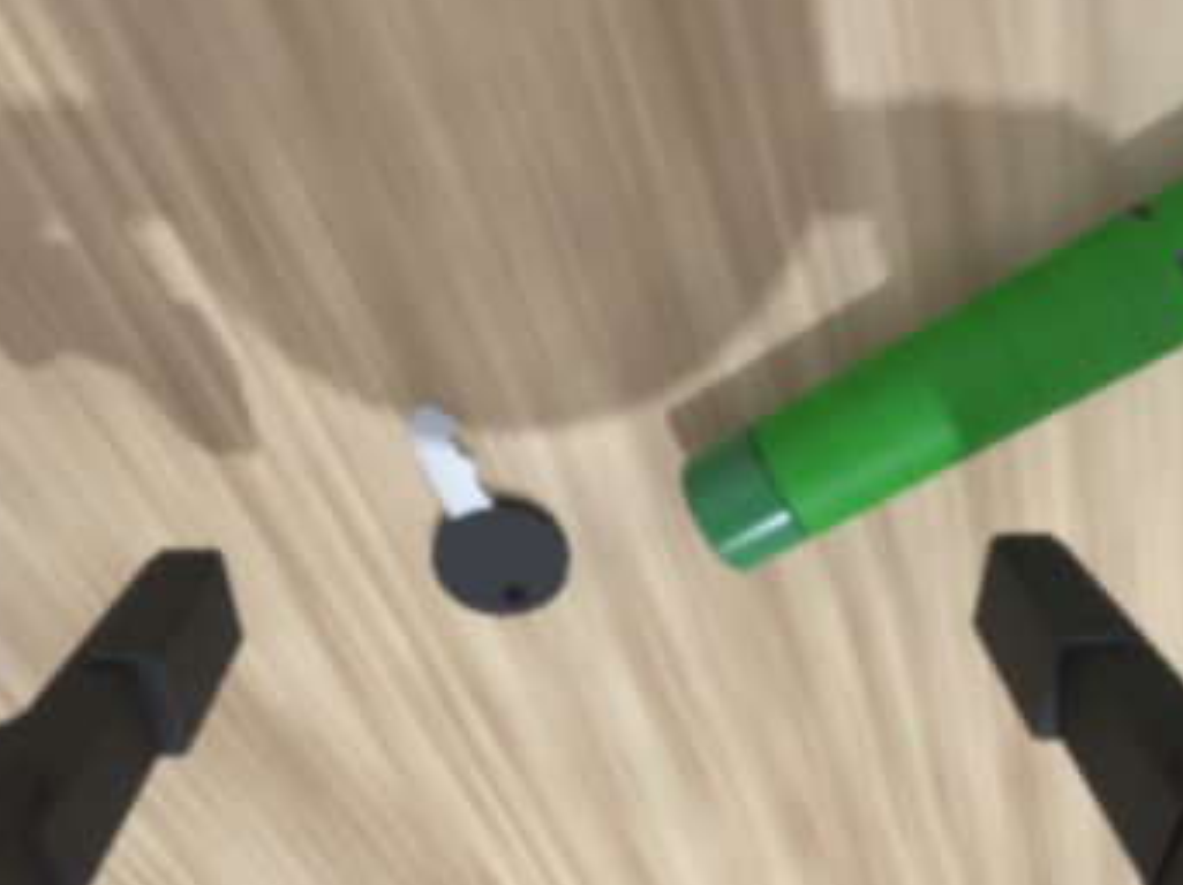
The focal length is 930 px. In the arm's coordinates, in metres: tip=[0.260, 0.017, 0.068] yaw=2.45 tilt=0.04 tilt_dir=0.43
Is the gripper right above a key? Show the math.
Key: pixel (485, 527)
Going straight down, the gripper lands at: (608, 475)
Offset right in the picture ≈ -0.018 m
Offset up in the picture ≈ -0.007 m
Picture right, in the arm's axes = (cos(yaw), sin(yaw)) = (cos(2.45), sin(2.45)) = (-0.770, 0.638)
Picture up, in the arm's axes = (-sin(yaw), cos(yaw)) = (-0.638, -0.770)
Move = offset right · picture right + offset up · picture up = -0.018 · (-0.770, 0.638) + (-0.007) · (-0.638, -0.770) = (0.018, -0.006) m
New position = tip + move = (0.260, 0.017) + (0.018, -0.006) = (0.278, 0.011) m
Length of the move = √(0.018² + (-0.006)²) = 0.019 m
Lined up (within 0.02 m)? 0.019 < 0.02, so yes
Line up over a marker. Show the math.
Marker: pixel (1101, 305)
Going straight down, the gripper lands at: (608, 475)
Offset right in the picture ≈ 0.059 m
Offset up in the picture ≈ 0.034 m
Picture right, in the arm's axes = (cos(yaw), sin(yaw)) = (cos(2.45), sin(2.45)) = (-0.770, 0.638)
Picture up, in the arm's axes = (-sin(yaw), cos(yaw)) = (-0.638, -0.770)
Move = offset right · picture right + offset up · picture up = 0.059 · (-0.770, 0.638) + 0.034 · (-0.638, -0.770) = (-0.067, 0.011) m
New position = tip + move = (0.260, 0.017) + (-0.067, 0.011) = (0.193, 0.028) m
Length of the move = √((-0.067)² + 0.011²) = 0.068 m
Lined up before moving (within 0.02 m)? 0.068 ≥ 0.02, so no
